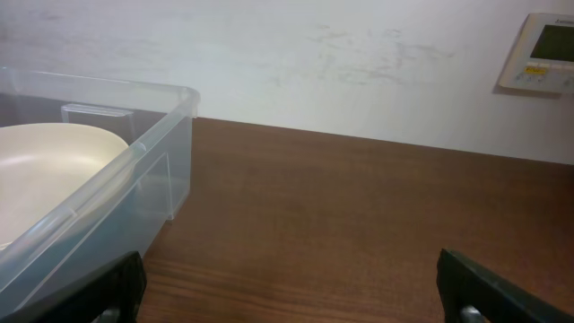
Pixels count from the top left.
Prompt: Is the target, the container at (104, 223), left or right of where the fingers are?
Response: left

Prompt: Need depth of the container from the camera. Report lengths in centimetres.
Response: 20.6 cm

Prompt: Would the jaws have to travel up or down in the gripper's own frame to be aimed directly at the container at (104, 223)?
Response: down

